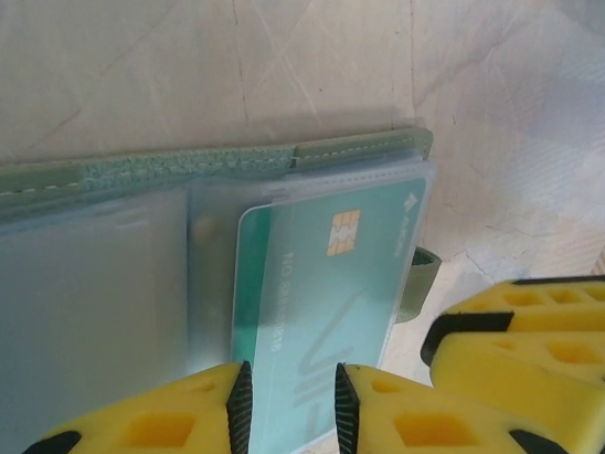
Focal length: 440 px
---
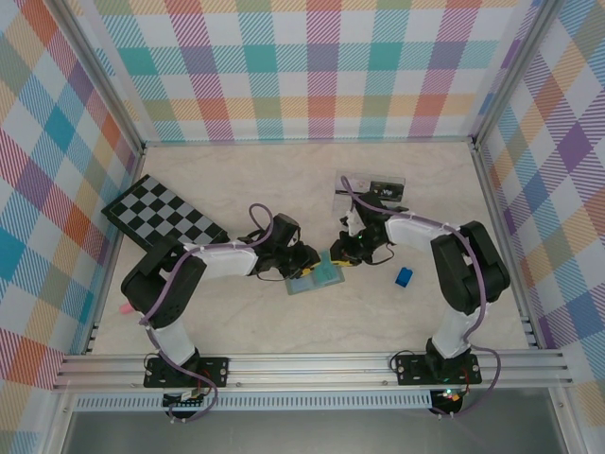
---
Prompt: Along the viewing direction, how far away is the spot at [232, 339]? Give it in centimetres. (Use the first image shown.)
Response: 9.4

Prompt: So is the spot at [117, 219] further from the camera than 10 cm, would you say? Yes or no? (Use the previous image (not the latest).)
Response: no

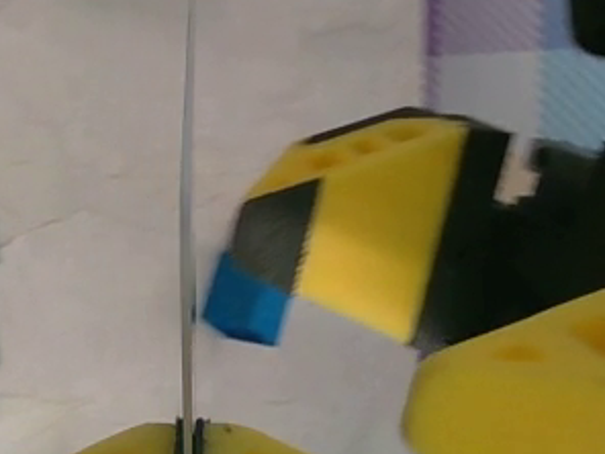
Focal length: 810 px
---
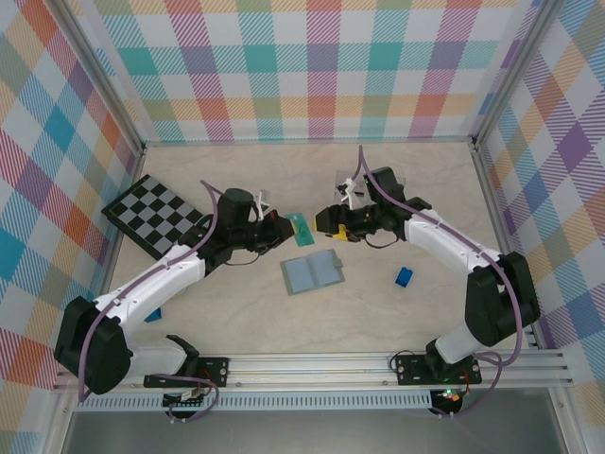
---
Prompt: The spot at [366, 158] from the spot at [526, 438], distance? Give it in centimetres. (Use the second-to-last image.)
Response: 8.9

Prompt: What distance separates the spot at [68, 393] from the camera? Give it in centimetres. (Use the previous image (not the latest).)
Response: 33.7

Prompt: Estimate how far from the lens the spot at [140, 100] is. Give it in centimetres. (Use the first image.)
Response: 7.0

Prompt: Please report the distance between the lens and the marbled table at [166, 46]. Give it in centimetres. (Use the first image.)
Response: 7.0

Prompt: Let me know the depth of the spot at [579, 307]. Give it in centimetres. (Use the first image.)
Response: 12.2

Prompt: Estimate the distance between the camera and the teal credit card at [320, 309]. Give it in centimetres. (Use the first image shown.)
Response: 10.8

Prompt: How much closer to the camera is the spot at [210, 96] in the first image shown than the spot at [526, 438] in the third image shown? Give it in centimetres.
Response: 3.8

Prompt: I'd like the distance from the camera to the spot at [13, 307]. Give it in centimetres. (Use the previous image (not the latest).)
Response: 30.5

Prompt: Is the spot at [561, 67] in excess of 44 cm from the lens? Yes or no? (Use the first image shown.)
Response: no

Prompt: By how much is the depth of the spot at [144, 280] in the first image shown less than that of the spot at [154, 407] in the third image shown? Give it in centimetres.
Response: 31.5

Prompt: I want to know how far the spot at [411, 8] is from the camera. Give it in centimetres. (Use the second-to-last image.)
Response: 64.8

